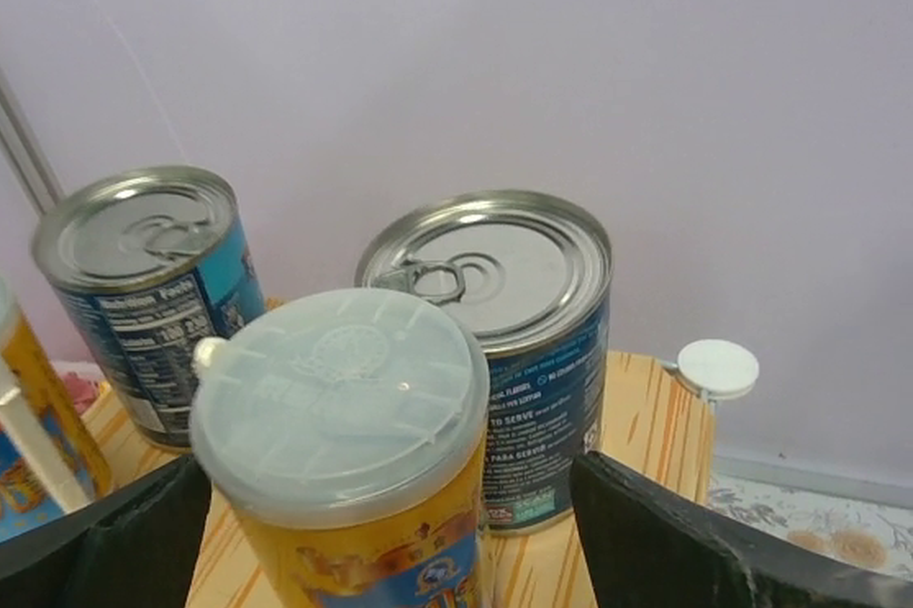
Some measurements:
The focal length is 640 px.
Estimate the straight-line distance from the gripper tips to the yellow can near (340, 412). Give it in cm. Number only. 2.5
